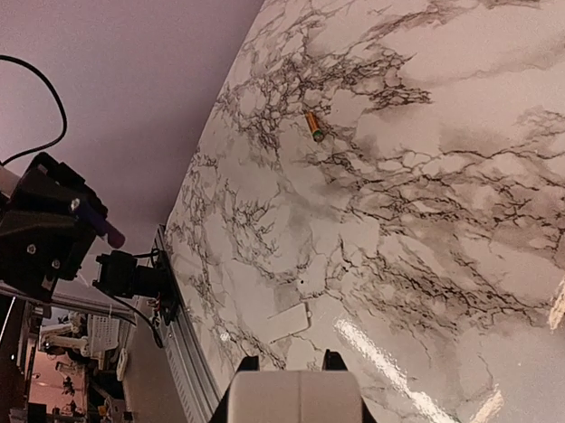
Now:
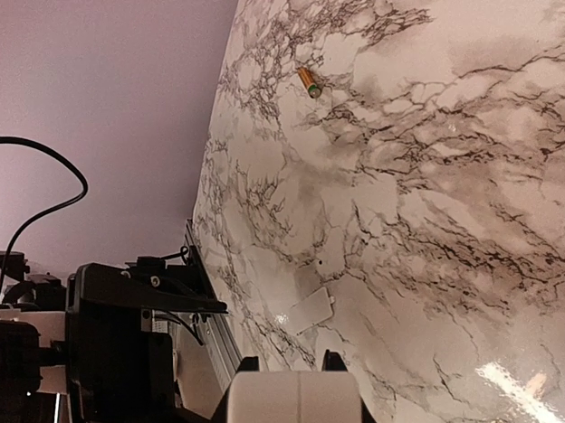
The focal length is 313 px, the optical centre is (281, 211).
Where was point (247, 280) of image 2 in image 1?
[222, 290]
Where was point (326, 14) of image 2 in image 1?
[340, 70]
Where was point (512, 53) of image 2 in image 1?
[487, 144]
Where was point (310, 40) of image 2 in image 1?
[320, 88]
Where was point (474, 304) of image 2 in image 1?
[430, 324]
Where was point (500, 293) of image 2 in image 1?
[451, 317]
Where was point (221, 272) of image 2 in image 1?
[193, 280]
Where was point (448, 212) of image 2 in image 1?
[418, 254]
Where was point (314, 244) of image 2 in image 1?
[298, 266]
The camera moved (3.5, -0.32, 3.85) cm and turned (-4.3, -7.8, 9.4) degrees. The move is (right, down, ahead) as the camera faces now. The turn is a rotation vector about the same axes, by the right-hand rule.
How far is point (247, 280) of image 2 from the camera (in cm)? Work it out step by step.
Same point in image 1: (222, 290)
Lens distortion: small
With the camera's turn undone = (222, 290) rotated by (4.3, 7.8, -9.4) degrees = (277, 269)
Parallax in x = 277 − 247 = 30 px
Pixels from centre = 277 − 281 = -4 px
Depth = (focal length × move right − pixels from centre × move ahead) ÷ parallax = (313 × 3.5 − (-4) × 3.85) ÷ 30 = (1095.5 − (-15.4)) ÷ 30 = 1110.9 ÷ 30 = 37.0 cm
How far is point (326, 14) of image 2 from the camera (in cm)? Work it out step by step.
Same point in image 1: (340, 70)
Lens distortion: too large to triangulate
Depth by eye ≈ 25.5 cm
